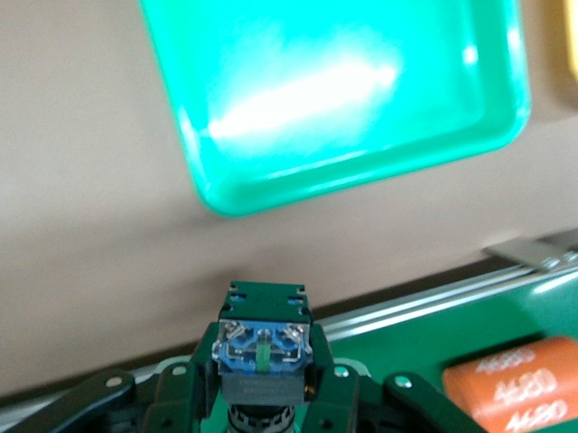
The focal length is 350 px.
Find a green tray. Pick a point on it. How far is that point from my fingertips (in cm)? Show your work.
Where the fingertips would meet: pixel (268, 345), depth ~ 16.4 cm
Green tray: pixel (344, 100), depth ~ 27.0 cm
Ahead = object depth - fingertip depth = 27.0 - 16.4 = 10.6 cm
Right of the fingertips ~ 5.2 cm
Down from the fingertips ~ -15.1 cm
Distance = sqrt(ahead**2 + right**2 + down**2) = sqrt(10.6**2 + 5.2**2 + (-15.1)**2) = 19.2 cm
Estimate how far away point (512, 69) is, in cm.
25.3
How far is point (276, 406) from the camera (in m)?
0.137
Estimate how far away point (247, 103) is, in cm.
26.7
